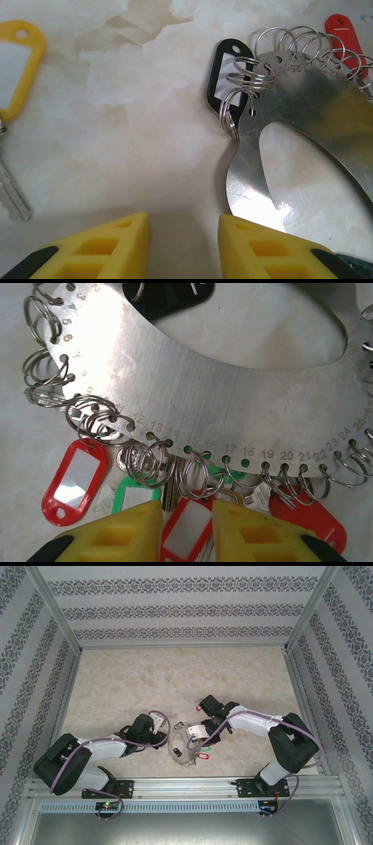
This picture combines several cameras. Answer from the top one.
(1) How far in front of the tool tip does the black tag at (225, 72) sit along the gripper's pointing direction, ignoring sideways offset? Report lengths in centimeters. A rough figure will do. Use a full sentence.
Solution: The gripper's remaining advance to be level with the black tag at (225, 72) is 6 cm.
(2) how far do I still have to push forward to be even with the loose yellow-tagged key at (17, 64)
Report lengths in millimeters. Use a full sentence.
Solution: The approach-axis offset between the TCP and the loose yellow-tagged key at (17, 64) is 32 mm.
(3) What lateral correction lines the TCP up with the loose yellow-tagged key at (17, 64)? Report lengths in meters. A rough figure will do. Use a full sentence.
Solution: The side-to-side move that centers the gripper on the loose yellow-tagged key at (17, 64) is 0.07 m to the left.
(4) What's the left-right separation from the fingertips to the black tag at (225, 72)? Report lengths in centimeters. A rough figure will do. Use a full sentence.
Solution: Seen from the wrist camera, the black tag at (225, 72) is offset from the fingertips by 2 cm to the right.
